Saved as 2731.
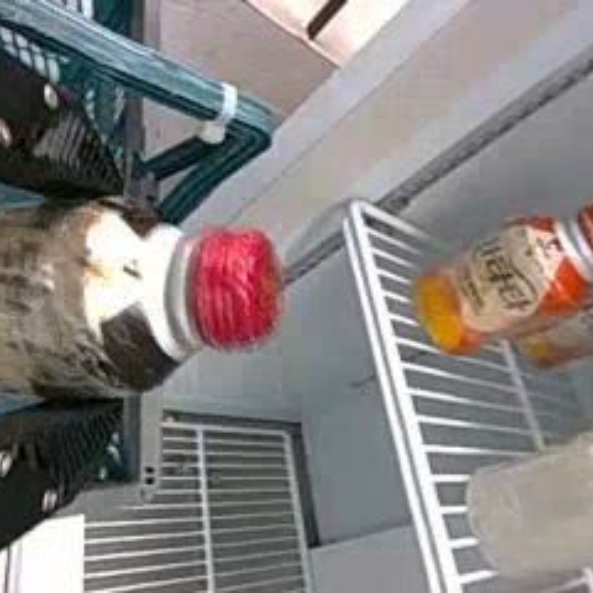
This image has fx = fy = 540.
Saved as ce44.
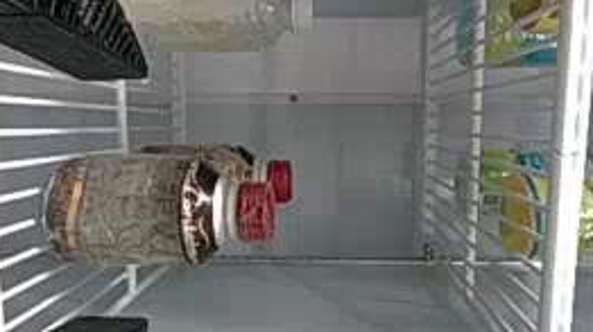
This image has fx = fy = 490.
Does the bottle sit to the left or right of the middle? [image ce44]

Left

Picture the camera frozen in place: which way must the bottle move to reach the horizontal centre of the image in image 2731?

Left

